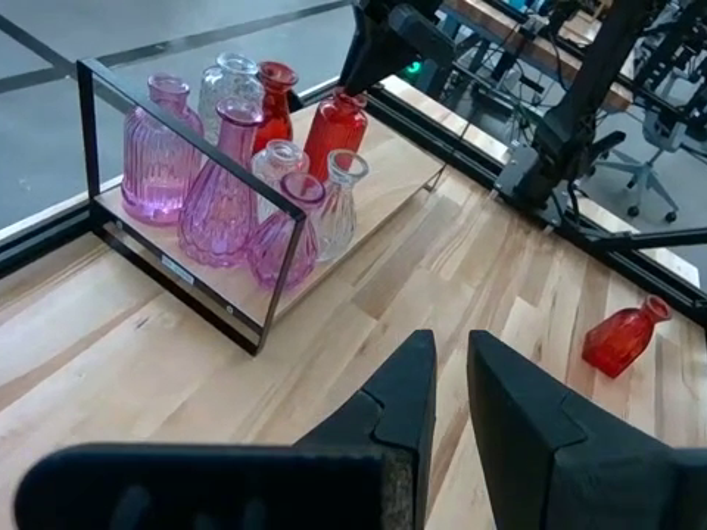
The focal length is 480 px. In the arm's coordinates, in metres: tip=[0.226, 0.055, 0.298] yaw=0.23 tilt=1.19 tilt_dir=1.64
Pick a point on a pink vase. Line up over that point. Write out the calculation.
Pink vase: pixel (218, 218)
Going straight down, the gripper lands: below the image
Gap right in the image ≈ -0.104 m
Gap up in the image ≈ 0.254 m
Image right, in the arm's axes = (cos(yaw), sin(yaw)) = (cos(0.23), sin(0.23)) = (0.974, 0.228)
Image up, in the arm's axes = (-sin(yaw), cos(yaw)) = (-0.228, 0.974)
Move = gap right × image right + gap up × image up = -0.104 × (0.974, 0.228) + 0.254 × (-0.228, 0.974) = (-0.159, 0.224) m
Target = tip + move = (0.226, 0.055) + (-0.159, 0.224) = (0.067, 0.279) m
Length of the move = √((-0.159)² + 0.224²) = 0.275 m
Lined up before moving (within 0.02 m)? 0.275 ≥ 0.02, so no
